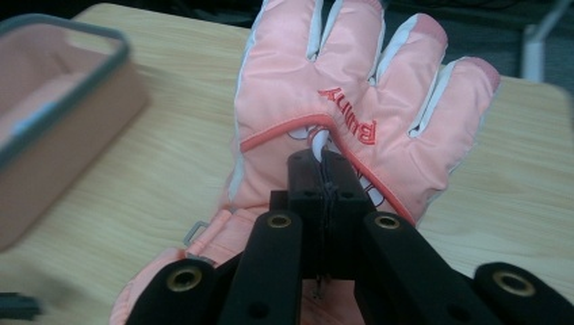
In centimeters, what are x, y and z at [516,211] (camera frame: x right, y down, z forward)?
(22.4, 4.8, 28.4)

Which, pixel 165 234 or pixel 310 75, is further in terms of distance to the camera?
pixel 165 234

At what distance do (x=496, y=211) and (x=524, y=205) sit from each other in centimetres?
3.0

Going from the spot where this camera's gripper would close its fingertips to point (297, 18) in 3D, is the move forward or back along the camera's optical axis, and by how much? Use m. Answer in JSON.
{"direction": "forward", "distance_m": 0.033}

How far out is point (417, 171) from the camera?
11.8cm

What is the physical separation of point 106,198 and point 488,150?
423mm

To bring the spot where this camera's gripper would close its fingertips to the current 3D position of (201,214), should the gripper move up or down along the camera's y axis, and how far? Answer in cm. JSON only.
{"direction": "down", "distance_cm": 4.7}

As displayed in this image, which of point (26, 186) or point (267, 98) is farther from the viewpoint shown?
point (26, 186)

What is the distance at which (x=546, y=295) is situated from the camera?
0.167ft

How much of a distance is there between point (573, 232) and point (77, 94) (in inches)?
19.34

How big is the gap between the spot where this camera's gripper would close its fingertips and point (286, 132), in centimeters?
2.1

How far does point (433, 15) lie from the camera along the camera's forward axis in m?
1.575

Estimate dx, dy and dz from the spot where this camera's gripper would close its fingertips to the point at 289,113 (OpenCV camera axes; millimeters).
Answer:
(-8, -27, 8)

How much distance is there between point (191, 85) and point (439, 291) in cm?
42.3

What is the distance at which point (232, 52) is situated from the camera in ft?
1.509

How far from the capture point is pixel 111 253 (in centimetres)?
28.0

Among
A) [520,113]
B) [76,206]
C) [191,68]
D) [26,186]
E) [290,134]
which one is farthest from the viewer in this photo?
[191,68]

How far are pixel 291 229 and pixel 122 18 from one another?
626mm

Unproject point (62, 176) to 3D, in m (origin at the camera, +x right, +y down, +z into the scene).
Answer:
(-0.239, 0.016, 0.312)

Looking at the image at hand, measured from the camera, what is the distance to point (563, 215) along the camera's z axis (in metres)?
0.279

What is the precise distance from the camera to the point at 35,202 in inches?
11.50

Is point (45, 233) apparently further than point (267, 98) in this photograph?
Yes

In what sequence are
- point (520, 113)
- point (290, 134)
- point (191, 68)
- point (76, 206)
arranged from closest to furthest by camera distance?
point (290, 134) < point (76, 206) < point (520, 113) < point (191, 68)

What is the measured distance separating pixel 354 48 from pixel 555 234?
10.95 inches

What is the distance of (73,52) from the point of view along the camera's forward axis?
0.409 m

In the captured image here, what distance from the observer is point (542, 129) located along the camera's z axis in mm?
341

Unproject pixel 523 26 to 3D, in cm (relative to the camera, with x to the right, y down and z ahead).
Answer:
(118.4, -67.9, 146.1)
